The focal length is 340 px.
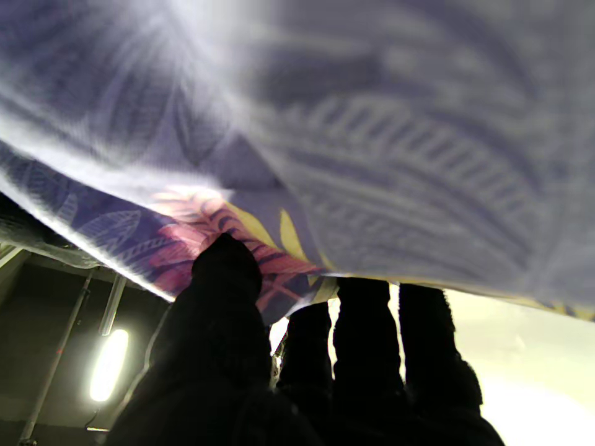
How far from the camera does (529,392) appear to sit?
1.647ft

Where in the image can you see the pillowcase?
(405, 155)

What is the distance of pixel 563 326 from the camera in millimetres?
502

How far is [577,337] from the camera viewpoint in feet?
1.580

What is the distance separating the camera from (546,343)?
50.8cm

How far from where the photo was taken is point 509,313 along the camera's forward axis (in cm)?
57.0

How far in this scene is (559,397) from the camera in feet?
1.539

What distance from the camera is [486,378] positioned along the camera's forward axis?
55.8cm
